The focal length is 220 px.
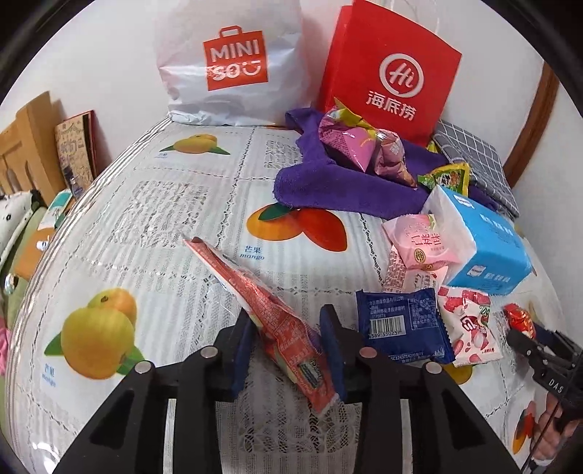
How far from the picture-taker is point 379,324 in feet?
0.388

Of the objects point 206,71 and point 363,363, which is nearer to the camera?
point 363,363

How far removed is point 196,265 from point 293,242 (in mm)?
73

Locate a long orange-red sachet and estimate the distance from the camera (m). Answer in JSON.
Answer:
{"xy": [277, 320], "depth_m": 0.109}

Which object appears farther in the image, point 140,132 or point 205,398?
point 140,132

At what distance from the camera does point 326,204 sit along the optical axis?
7.83 inches

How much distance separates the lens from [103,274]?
0.119m

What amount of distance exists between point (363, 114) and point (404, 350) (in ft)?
1.232

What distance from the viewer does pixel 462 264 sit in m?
0.140

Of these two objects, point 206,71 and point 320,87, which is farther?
point 320,87

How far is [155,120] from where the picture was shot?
0.397 m

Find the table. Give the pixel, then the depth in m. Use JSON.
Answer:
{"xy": [182, 205], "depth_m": 0.173}

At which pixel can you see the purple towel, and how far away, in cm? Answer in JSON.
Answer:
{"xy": [328, 182], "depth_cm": 18.6}

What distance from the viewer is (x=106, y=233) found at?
5.51 inches

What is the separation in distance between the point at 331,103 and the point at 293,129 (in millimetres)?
85

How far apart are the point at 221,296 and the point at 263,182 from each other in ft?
0.417

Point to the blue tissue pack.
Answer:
(488, 251)

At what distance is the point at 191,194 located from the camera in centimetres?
18.4

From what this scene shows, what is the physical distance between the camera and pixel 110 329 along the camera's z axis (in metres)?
0.098

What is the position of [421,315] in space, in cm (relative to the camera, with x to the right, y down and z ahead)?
(8.0, 3.7, 11.4)

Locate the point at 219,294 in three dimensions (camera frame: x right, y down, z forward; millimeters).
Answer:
(-42, 25, 131)
